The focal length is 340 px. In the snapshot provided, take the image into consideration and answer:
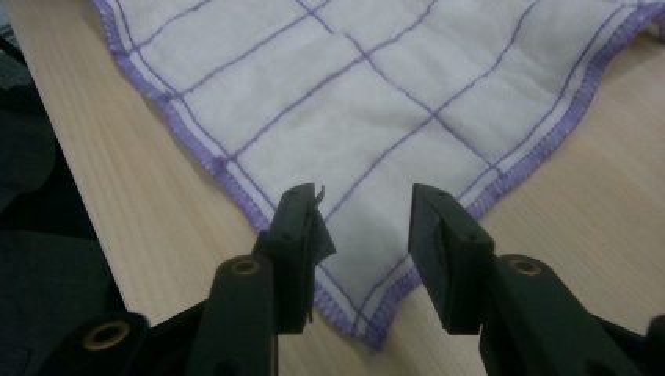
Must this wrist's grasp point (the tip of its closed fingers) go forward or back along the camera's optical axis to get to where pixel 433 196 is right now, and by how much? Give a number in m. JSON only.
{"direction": "back", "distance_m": 0.021}

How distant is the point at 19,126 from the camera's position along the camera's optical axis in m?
0.24

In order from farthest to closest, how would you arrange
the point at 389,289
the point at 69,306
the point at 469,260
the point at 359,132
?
the point at 69,306
the point at 359,132
the point at 389,289
the point at 469,260

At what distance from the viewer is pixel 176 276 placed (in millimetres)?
126

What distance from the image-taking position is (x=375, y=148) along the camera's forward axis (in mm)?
146

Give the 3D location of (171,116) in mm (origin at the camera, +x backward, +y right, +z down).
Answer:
(-153, -72, -32)

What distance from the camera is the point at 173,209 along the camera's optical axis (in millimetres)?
136

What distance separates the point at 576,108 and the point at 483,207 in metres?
0.07

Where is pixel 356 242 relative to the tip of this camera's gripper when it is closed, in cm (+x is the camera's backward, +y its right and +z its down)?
(-1.8, 0.1, 1.4)

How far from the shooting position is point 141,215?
0.14 meters

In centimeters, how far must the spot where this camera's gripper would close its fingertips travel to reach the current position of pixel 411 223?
1.8

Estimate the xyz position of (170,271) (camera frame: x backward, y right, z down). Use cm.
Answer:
(-12.7, -6.0, 3.1)

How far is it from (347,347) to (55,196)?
0.22 m

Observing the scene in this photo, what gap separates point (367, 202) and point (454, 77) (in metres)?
0.08

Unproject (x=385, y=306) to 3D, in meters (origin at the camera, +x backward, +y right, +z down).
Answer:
(-0.121, 0.019, 0.042)

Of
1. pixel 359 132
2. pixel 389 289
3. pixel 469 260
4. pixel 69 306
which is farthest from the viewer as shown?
pixel 69 306

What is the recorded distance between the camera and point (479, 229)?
0.243ft

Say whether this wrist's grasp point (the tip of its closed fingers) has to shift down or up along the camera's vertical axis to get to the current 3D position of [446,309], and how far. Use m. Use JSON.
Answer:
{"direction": "down", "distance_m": 0.020}

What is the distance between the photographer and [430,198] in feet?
0.30

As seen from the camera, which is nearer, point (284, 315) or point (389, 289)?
point (284, 315)

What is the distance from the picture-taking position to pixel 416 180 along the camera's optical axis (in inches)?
5.52

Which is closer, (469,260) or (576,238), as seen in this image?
(469,260)

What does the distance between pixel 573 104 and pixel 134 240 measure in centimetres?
19.7

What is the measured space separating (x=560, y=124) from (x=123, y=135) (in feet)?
0.64

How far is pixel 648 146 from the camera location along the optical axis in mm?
146

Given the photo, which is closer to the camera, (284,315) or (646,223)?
(284,315)

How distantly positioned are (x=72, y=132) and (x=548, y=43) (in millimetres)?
230
